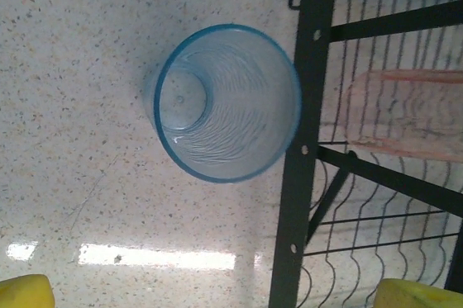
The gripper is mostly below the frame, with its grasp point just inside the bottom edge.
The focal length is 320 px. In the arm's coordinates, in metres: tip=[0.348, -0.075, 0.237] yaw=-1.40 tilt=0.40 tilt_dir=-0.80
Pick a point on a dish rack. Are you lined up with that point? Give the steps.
Dish rack: pixel (366, 217)
Going straight down, the gripper lands at: (134, 156)
Offset right in the image ≈ 0.278 m
Offset up in the image ≈ -0.095 m
Image right, in the arm's axes = (cos(yaw), sin(yaw)) = (cos(-1.40), sin(-1.40)) = (0.170, -0.985)
Image up, in the arm's axes = (-sin(yaw), cos(yaw)) = (0.985, 0.170)
Move = offset right · image right + offset up · image up = 0.278 · (0.170, -0.985) + (-0.095) · (0.985, 0.170) = (-0.046, -0.290) m
Goal = tip + move = (0.348, -0.075) + (-0.046, -0.290) = (0.302, -0.365) m
Length of the move = √((-0.046)² + (-0.290)²) = 0.294 m
Lined up (within 0.02 m)? 0.294 ≥ 0.02, so no
